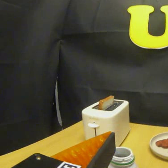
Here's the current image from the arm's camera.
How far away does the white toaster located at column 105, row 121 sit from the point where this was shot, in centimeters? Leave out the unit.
44.0
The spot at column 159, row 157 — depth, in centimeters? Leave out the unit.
34.8
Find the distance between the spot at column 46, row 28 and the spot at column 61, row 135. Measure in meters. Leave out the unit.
0.687
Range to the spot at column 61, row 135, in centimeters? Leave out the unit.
61.9
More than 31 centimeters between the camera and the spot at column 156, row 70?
yep
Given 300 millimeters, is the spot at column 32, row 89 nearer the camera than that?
nope
